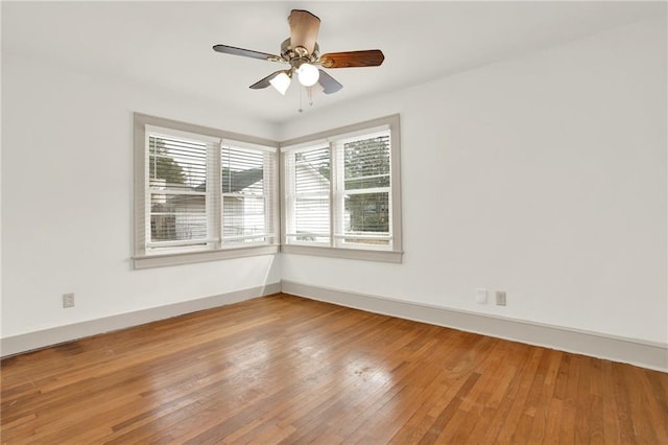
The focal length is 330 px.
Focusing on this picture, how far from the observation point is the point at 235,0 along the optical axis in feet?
7.16

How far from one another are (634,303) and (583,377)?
2.41 feet

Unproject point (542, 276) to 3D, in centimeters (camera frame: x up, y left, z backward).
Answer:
(-47, -181, -288)

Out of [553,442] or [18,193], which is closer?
[553,442]

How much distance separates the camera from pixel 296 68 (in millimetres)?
2451

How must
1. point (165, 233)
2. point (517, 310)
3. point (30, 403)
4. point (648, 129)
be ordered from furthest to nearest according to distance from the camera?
point (165, 233)
point (517, 310)
point (648, 129)
point (30, 403)

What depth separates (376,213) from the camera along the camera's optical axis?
403 centimetres

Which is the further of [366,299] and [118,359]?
[366,299]

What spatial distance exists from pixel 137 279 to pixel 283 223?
2.06m

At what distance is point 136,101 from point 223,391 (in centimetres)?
309

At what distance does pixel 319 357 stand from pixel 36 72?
3.51 m

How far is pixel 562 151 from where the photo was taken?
277 cm

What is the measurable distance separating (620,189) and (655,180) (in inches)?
8.0

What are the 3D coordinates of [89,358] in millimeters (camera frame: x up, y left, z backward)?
(-1119, 2011, -2727)

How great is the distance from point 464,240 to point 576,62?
1.74 metres

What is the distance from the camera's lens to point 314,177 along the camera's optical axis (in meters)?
4.68

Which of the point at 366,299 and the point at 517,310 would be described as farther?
the point at 366,299

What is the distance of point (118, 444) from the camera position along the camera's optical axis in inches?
65.7

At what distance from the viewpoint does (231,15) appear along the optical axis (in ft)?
7.67

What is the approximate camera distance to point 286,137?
496cm

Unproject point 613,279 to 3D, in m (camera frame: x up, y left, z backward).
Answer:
(-0.44, -2.17, -2.58)

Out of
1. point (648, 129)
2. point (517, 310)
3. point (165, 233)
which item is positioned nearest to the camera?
point (648, 129)

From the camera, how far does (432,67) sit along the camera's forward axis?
125 inches
